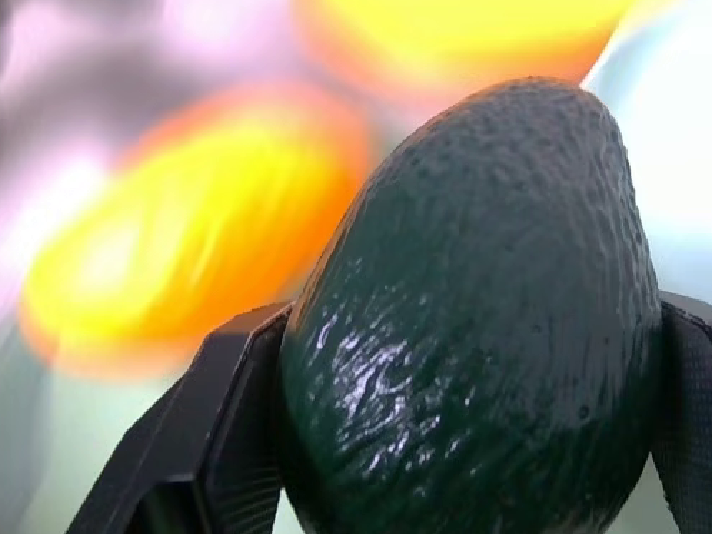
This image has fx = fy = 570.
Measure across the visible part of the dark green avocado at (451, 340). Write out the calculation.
Real size ~ 5.2 cm
Edges: (283, 340), (661, 340)
Apparent size = 661 - 283 = 378 px
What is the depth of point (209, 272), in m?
0.163
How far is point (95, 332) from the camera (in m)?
0.165
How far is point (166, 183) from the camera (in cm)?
16.8
